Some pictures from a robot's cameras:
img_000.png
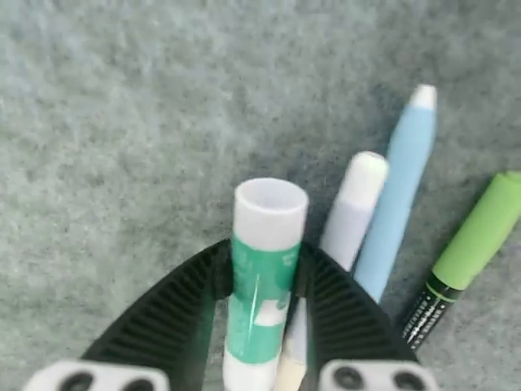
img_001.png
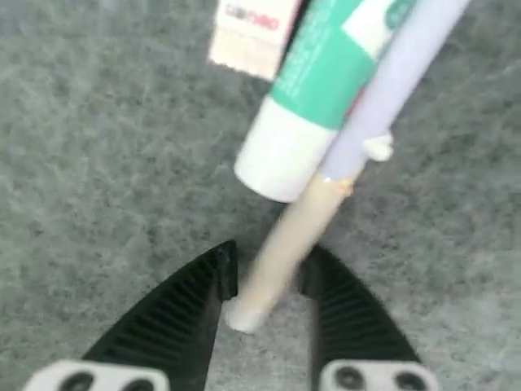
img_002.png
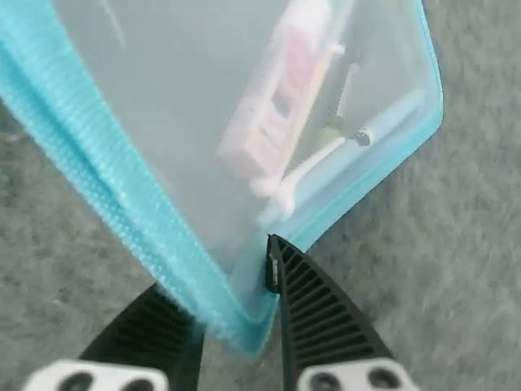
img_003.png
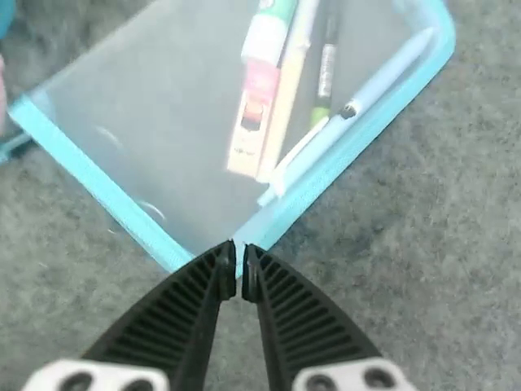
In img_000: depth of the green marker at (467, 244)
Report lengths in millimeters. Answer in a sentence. It's 121 mm away.
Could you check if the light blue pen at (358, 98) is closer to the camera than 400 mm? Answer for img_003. Yes.
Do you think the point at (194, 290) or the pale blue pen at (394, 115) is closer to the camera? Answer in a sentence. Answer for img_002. The point at (194, 290) is in front.
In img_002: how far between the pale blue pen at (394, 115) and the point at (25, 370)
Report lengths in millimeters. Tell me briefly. Roughly 204 mm.
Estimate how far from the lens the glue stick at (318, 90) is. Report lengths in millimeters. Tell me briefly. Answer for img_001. Estimated at 88 mm.
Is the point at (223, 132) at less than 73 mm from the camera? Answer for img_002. No.
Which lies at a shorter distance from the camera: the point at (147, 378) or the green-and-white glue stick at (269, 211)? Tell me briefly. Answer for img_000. Should be the point at (147, 378).
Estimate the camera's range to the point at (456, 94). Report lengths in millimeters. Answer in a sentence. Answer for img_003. Its depth is about 236 mm.
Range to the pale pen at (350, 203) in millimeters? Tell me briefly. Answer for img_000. Around 114 mm.
